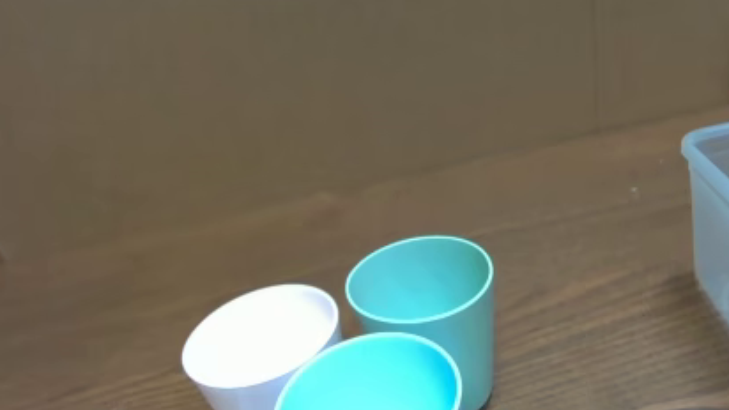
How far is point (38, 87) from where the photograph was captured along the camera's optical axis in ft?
1.875

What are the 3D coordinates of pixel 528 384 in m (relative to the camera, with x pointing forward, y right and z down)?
(0.314, 0.093, 0.102)

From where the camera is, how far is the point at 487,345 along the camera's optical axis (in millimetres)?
287

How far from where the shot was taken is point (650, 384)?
0.957 feet

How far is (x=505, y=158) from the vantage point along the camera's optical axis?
1.968ft

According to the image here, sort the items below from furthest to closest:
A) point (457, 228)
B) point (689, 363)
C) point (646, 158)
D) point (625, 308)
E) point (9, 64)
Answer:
point (9, 64) → point (646, 158) → point (457, 228) → point (625, 308) → point (689, 363)

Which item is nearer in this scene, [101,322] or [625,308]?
[625,308]

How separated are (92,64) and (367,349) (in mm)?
443

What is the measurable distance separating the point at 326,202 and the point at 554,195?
231mm

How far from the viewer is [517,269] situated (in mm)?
415

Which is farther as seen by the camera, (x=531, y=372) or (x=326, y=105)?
(x=326, y=105)

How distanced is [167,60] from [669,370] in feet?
1.616

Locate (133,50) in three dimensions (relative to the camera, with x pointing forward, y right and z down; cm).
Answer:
(55.7, -21.0, -14.1)

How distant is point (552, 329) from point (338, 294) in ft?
0.549

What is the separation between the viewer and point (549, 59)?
566 mm

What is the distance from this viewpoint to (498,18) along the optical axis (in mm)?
549

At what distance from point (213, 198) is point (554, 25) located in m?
0.388

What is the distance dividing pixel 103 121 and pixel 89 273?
149 millimetres

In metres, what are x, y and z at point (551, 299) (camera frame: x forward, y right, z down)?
(0.376, 0.126, 0.064)

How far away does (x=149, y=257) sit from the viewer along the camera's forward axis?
1.916 feet

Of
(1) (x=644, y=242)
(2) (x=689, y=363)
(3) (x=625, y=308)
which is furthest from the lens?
(1) (x=644, y=242)

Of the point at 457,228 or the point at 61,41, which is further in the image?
the point at 61,41

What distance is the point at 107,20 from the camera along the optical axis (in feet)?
1.790
